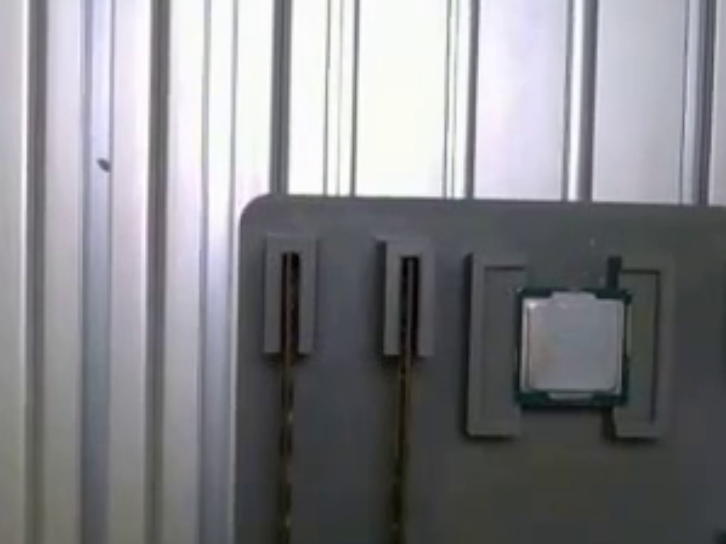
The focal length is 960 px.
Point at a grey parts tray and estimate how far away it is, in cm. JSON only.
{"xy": [581, 520], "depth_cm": 31.5}
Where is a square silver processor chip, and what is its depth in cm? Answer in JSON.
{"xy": [571, 329], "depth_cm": 29.9}
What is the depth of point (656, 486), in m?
0.315
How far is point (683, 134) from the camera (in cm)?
31.7
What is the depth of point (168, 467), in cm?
31.9
